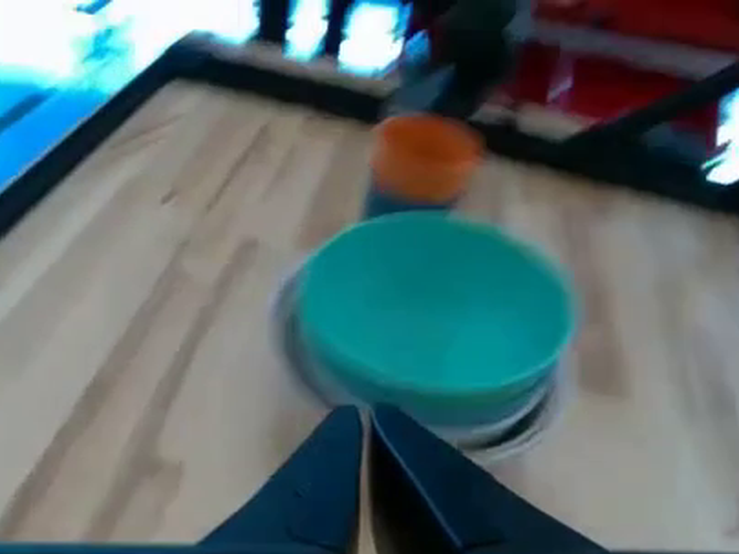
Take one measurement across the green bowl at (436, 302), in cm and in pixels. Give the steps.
Physical size ≈ 14.5 cm
Edge pixels: (305, 275), (560, 353)
Size in pixels = √((560 - 305)² + (353 - 275)²) = 267 px
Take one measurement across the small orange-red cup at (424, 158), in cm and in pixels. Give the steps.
Physical size ≈ 8.0 cm
Edge pixels: (374, 152), (478, 165)
Size in pixels = √((478 - 374)² + (165 - 152)²) = 105 px
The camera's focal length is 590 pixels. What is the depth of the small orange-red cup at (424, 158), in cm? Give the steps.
Depth = focal length · physical size / size in pixels = 590 · 8.0 / 105 = 45.0 cm
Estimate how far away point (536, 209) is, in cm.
66.6
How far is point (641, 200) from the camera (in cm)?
71.8
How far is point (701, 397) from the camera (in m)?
0.489
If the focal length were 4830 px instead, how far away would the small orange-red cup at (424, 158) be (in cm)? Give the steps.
Depth = focal length · physical size / size in pixels = 4830 · 8.0 / 105 = 368.0 cm
